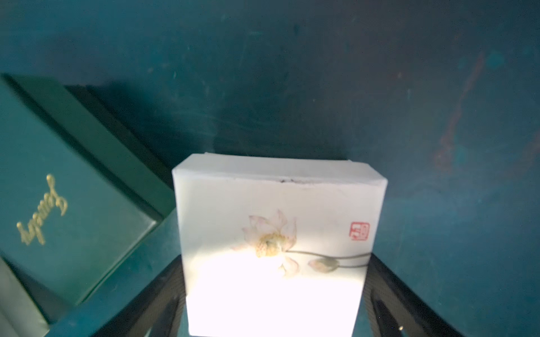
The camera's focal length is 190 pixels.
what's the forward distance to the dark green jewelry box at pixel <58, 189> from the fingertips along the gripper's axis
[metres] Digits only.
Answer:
0.009
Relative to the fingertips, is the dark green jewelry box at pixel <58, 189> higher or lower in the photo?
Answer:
higher
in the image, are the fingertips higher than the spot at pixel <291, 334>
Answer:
yes
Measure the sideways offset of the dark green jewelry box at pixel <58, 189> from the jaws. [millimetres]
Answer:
left: 98
